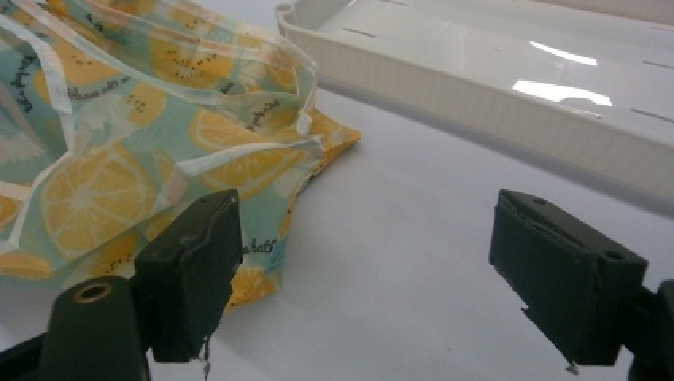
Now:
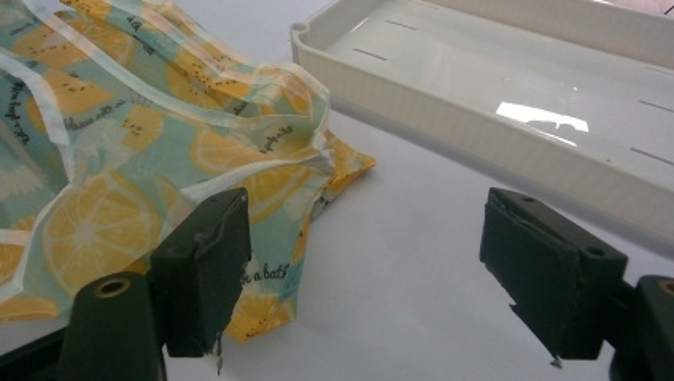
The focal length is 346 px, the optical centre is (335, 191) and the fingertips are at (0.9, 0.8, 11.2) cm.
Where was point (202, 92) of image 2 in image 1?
[190, 75]
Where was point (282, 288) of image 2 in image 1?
[268, 262]
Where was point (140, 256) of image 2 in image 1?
[133, 225]
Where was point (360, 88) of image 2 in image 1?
[345, 63]
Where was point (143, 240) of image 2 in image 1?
[138, 210]
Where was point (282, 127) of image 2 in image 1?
[268, 102]
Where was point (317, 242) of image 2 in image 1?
[302, 214]
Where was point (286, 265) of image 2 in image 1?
[273, 240]
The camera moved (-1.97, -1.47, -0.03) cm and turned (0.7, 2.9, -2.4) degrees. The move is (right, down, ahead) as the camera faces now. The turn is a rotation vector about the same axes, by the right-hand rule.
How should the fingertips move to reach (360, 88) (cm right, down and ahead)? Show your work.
Match in image 1: (345, 63)
Lens distortion: small
With the camera's turn undone = (345, 63) rotated by (-0.7, -2.9, 2.4) degrees = (333, 68)
Parallax in x = 333 - 360 = -27 px
Pixels from centre = 333 - 335 = -2 px
Depth = (focal length × move right - pixels from centre × move ahead) / parallax = (346 × (-1.97) - (-2) × (-0.03)) / (-27) = (-681.62 - 0.06) / (-27) = -681.68 / (-27) = 25.2 cm
Right of the camera = (x - centre x) × depth / focal length = (360 - 335) × 25.2 / 346 = 1.8 cm
Down from the camera = (y - centre y) × depth / focal length = (88 - 191) × 25.2 / 346 = -7.5 cm
Offset = (right, down, depth) - fingertips = (1.8, -7.5, 25.2) - (0.9, 0.8, 11.2) = (0.9, -8.3, 14.0) cm
If I closed now, would that point be between the fingertips? no
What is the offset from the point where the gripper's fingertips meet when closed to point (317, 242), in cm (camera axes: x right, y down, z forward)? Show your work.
Match in image 1: (302, 214)
Lens distortion: small
With the camera's turn undone = (302, 214) rotated by (-0.7, -2.9, 2.4) degrees = (283, 217)
Parallax in x = 283 - 317 = -34 px
Pixels from centre = 283 - 335 = -52 px
Depth = (focal length × move right - pixels from centre × move ahead) / parallax = (346 × (-1.97) - (-52) × (-0.03)) / (-34) = (-681.62 - 1.56) / (-34) = -683.18 / (-34) = 20.1 cm
Right of the camera = (x - centre x) × depth / focal length = (317 - 335) × 20.1 / 346 = -1.0 cm
Down from the camera = (y - centre y) × depth / focal length = (242 - 191) × 20.1 / 346 = 3.0 cm
Offset = (right, down, depth) - fingertips = (-1.0, 3.0, 20.1) - (0.9, 0.8, 11.2) = (-1.9, 2.2, 8.9) cm
If I closed now, would that point be between the fingertips? no
